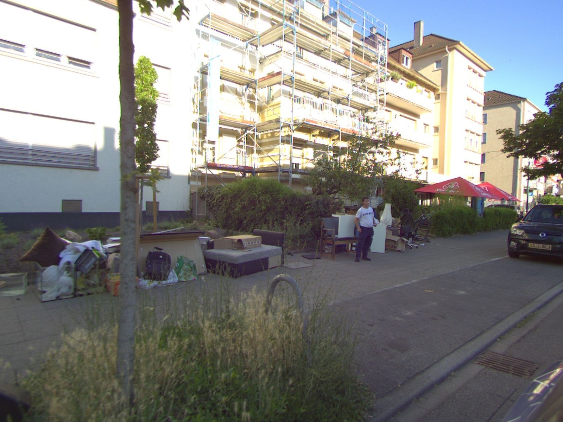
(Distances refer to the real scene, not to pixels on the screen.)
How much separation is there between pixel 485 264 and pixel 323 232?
156 inches

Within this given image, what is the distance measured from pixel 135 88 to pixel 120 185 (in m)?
10.6

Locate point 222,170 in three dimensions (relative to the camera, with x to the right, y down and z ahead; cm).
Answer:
(-279, -187, 1637)

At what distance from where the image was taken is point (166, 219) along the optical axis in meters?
11.6

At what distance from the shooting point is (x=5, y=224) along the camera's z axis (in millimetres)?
9574

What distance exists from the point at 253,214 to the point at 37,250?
24.3ft

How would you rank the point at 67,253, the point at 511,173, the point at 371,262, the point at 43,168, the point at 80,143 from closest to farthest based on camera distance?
the point at 67,253, the point at 371,262, the point at 43,168, the point at 80,143, the point at 511,173

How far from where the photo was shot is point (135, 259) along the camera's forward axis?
218 inches

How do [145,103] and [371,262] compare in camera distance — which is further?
[371,262]

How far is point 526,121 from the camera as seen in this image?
1348cm

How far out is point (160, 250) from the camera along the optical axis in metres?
5.75

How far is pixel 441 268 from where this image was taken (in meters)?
7.96

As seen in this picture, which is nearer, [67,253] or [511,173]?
[67,253]

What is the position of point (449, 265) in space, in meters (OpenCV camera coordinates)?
(3.97, 1.24, 8.50)

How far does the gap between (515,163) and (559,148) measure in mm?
40181

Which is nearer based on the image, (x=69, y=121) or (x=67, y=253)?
(x=67, y=253)

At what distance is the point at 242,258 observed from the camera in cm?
635

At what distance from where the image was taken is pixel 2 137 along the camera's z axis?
31.3ft

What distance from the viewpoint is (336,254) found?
9.30 meters

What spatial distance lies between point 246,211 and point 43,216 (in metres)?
6.26

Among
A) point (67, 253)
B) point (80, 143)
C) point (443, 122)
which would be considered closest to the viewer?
point (67, 253)

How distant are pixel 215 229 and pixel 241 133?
6.94m

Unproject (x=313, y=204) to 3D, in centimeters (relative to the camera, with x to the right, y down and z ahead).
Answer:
(88, -17, 975)
